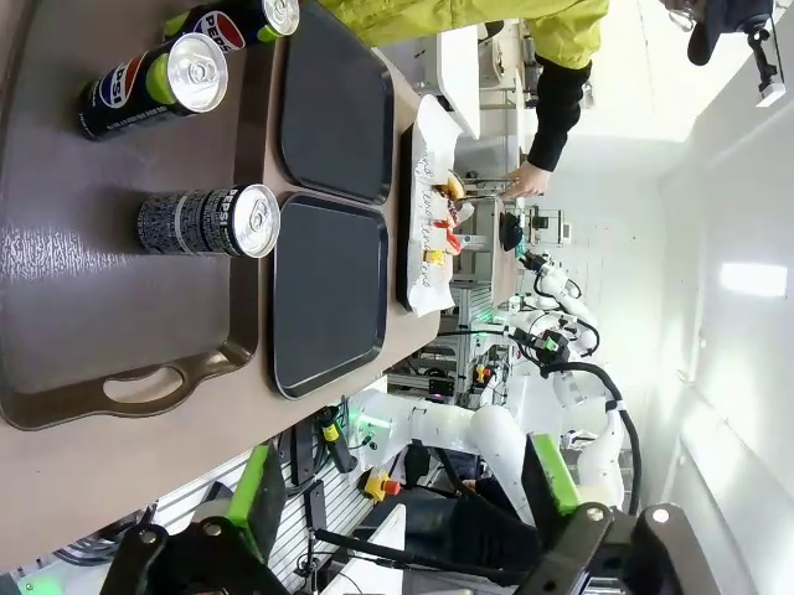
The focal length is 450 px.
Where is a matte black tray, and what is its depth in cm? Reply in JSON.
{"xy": [331, 248], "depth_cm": 63.7}
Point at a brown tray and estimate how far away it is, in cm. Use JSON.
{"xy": [97, 310], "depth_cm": 28.7}
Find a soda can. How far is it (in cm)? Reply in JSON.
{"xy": [238, 24], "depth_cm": 26.9}
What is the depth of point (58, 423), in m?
0.24
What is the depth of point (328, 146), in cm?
59.1
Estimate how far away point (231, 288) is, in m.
0.44
